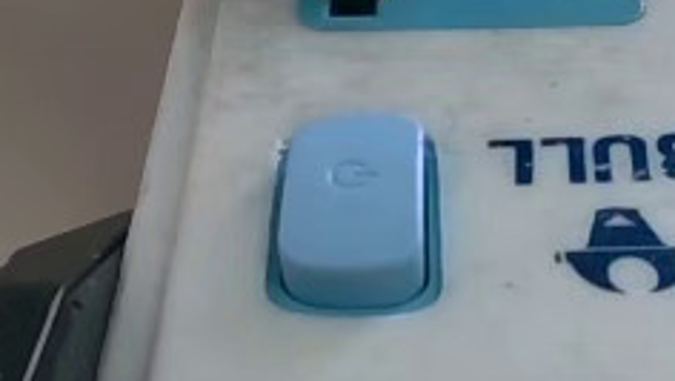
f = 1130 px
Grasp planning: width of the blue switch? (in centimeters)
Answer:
1.3 centimeters
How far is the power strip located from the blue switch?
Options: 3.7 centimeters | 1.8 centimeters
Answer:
1.8 centimeters
